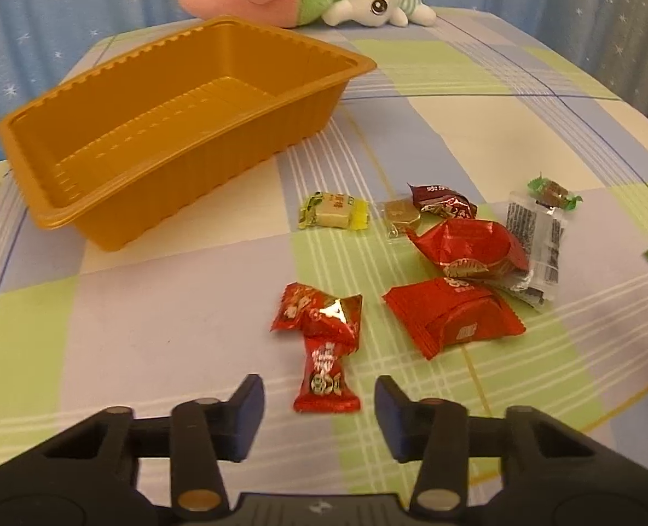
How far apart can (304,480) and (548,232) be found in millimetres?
209

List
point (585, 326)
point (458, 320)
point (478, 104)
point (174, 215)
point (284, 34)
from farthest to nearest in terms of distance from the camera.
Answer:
point (478, 104) → point (284, 34) → point (174, 215) → point (585, 326) → point (458, 320)

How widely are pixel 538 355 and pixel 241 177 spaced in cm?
24.0

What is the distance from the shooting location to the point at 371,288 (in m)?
0.235

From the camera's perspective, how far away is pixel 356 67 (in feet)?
0.975

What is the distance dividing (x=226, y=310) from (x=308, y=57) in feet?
0.802

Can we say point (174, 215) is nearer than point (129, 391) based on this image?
No

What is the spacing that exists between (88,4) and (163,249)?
701 millimetres

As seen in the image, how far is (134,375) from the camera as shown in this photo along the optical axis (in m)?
0.195

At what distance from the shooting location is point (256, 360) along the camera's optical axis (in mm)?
204

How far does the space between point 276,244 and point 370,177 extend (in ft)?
0.315

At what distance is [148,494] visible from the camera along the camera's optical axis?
0.154m

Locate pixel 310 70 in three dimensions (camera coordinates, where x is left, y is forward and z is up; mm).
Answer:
(12, 341, 175)

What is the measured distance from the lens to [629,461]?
2.23 inches

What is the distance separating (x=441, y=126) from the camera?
0.359 m

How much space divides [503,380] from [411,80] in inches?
13.89

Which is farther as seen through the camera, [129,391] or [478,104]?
[478,104]

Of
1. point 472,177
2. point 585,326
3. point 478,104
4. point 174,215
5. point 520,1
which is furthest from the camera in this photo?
point 520,1

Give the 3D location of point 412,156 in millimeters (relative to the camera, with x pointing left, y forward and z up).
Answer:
(-73, 324, 88)

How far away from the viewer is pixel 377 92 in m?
0.399

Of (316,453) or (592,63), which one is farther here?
(592,63)

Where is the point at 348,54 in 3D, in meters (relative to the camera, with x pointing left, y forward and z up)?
(-0.021, 0.314, 0.177)

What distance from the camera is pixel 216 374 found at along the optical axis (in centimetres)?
19.8
